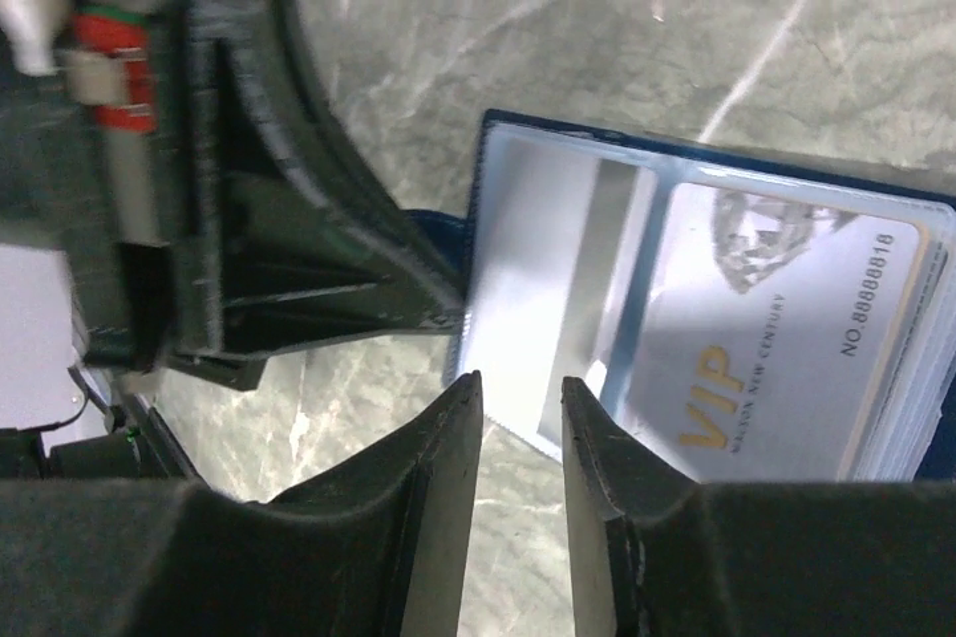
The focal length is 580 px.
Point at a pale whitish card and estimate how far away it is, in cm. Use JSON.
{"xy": [764, 351], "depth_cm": 13.4}
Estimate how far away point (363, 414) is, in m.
0.27
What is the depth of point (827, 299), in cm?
12.5
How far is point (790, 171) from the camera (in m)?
0.14
